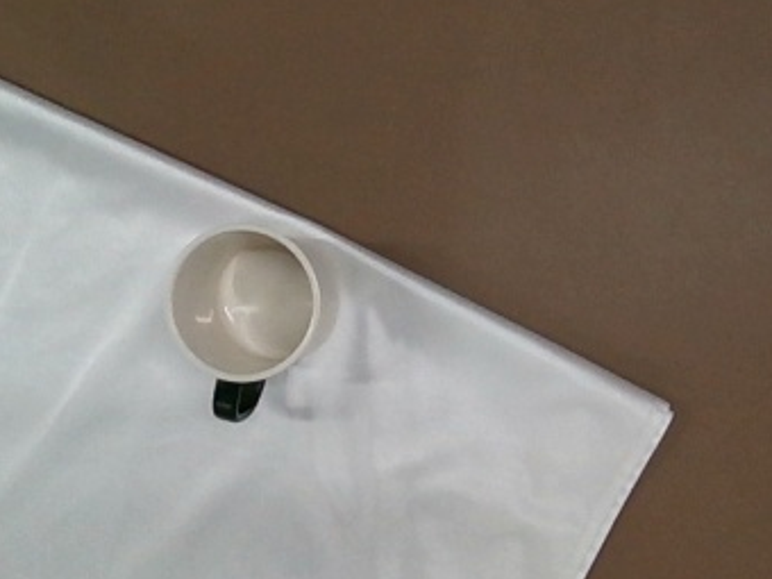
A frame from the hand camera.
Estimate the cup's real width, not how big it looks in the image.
approximately 9.7 cm

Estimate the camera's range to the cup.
approximately 60.7 cm

